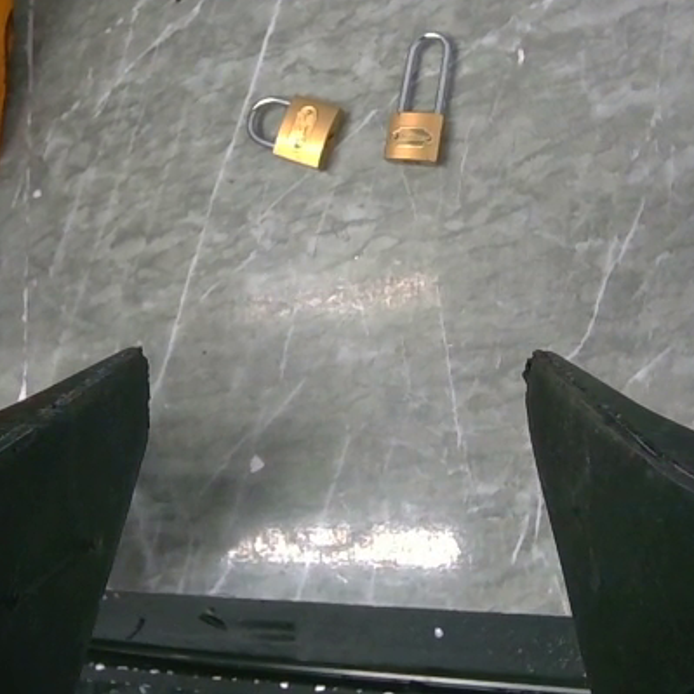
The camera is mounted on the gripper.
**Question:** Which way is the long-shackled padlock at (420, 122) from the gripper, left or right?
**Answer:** Right, no doubt.

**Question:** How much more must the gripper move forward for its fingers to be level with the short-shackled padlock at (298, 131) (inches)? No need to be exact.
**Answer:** Roughly 9 inches.

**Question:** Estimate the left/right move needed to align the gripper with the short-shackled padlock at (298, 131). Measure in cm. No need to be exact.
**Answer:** About 3 centimeters left.

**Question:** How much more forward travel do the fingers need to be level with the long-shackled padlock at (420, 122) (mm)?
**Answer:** Still 216 millimeters.

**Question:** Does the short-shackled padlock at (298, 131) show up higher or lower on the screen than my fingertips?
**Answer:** The short-shackled padlock at (298, 131) is higher in the image.

